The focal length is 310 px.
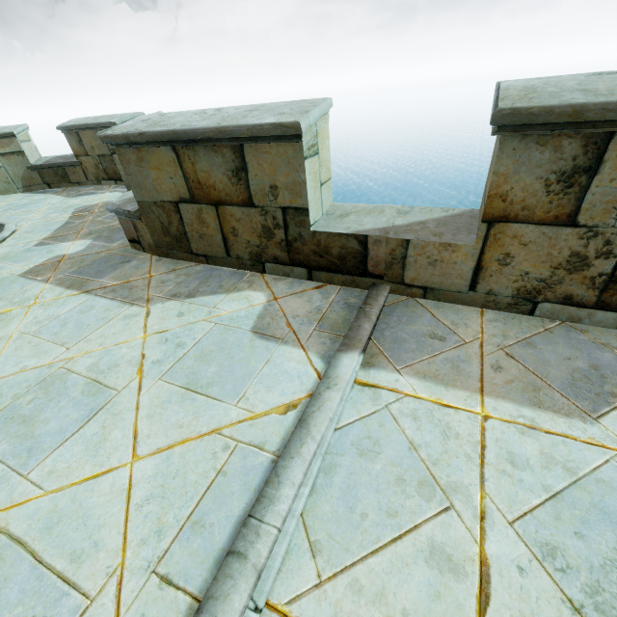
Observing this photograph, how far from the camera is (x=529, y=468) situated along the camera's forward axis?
1.58 metres

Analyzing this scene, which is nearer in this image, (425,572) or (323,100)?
(425,572)

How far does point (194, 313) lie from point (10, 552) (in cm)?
190

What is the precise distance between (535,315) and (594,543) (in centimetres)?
163

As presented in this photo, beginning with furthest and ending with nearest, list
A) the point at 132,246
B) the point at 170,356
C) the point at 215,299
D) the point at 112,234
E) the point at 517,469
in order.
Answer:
1. the point at 112,234
2. the point at 132,246
3. the point at 215,299
4. the point at 170,356
5. the point at 517,469

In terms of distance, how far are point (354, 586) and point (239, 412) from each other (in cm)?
109

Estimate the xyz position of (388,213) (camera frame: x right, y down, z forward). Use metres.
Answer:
(0.76, -0.90, 2.92)

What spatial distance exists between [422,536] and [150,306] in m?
2.97

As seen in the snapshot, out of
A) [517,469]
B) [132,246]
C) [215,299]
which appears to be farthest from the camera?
[132,246]

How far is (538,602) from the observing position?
1184mm

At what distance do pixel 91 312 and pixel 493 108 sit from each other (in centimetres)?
382

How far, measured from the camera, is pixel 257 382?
2205 mm

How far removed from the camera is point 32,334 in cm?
296

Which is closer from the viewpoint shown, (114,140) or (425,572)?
(425,572)

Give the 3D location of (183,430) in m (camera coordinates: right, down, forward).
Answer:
(-0.79, 0.77, 1.94)

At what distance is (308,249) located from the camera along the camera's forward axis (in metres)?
3.05

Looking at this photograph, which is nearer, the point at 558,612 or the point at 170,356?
the point at 558,612

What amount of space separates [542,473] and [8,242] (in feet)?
24.6

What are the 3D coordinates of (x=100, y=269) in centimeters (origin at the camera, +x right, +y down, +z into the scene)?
(-269, -51, 400)

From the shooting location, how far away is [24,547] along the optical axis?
58.9 inches

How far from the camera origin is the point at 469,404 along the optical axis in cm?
190

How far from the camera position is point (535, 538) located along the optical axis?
52.8 inches

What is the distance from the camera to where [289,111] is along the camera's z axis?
103 inches
